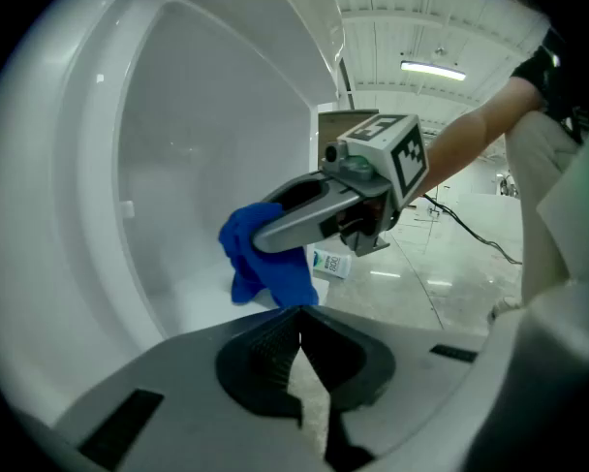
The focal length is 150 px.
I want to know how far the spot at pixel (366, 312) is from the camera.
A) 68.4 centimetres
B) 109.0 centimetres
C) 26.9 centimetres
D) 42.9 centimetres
C) 26.9 centimetres

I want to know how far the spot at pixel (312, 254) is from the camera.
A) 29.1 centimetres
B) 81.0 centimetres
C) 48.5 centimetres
A) 29.1 centimetres

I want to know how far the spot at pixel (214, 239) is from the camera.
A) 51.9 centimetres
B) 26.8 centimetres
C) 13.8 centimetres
B) 26.8 centimetres

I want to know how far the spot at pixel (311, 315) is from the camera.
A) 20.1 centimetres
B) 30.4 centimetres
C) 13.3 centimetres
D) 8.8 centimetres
D) 8.8 centimetres

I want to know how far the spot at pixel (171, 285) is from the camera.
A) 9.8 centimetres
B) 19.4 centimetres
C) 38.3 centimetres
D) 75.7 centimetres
B) 19.4 centimetres

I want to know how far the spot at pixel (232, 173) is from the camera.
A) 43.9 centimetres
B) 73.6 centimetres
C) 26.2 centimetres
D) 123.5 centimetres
C) 26.2 centimetres

